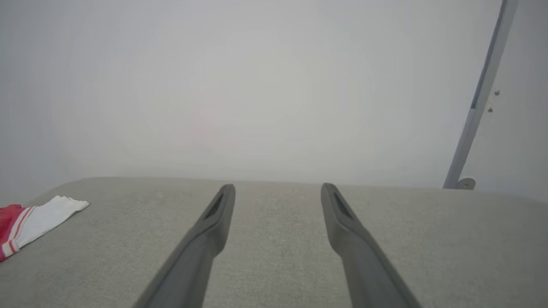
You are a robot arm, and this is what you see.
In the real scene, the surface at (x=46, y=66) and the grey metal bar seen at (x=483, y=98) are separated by 0.999 meters, point to point.
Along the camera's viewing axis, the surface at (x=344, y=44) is 0.379 meters out.
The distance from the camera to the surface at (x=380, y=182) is 0.487 meters.
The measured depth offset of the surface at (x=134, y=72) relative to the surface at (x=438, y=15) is 0.127 meters.
